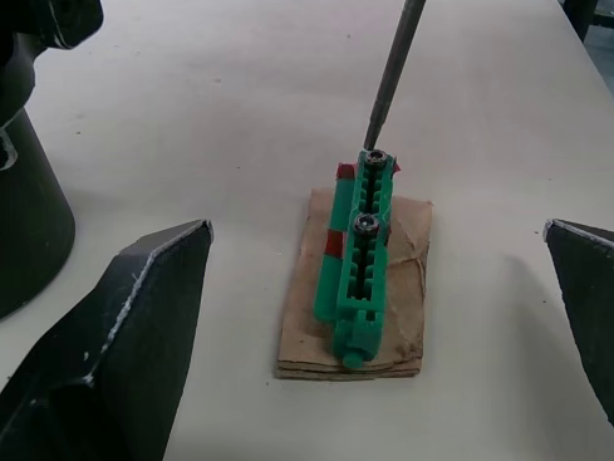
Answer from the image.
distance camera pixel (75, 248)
around 0.121 m
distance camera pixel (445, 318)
around 0.107 m
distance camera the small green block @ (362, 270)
around 0.099 m
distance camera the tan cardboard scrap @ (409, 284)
around 0.108 m
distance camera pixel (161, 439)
around 0.074 m
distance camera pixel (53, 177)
around 0.114 m
